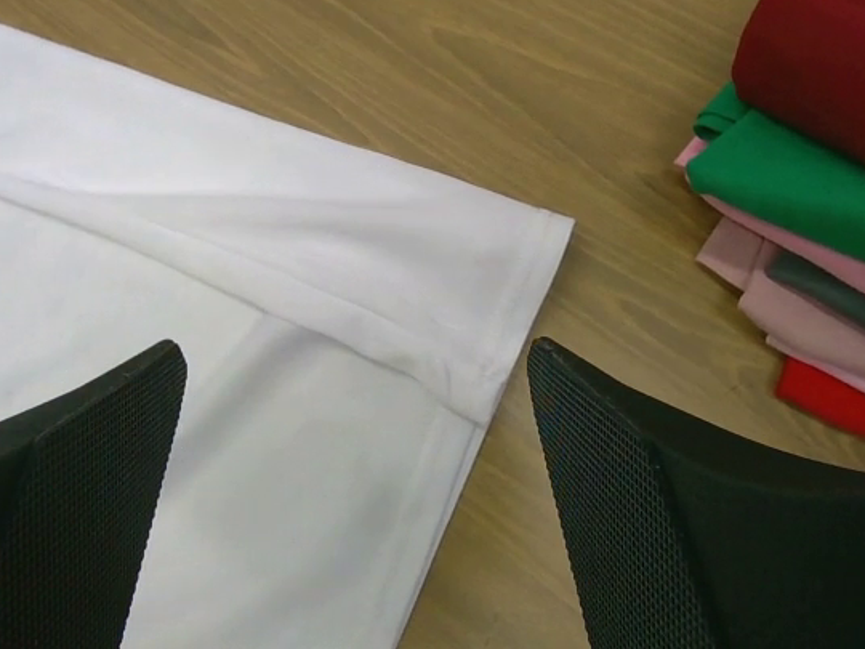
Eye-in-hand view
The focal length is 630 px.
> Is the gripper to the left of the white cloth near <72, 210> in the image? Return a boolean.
false
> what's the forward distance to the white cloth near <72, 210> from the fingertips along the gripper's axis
~16.5cm
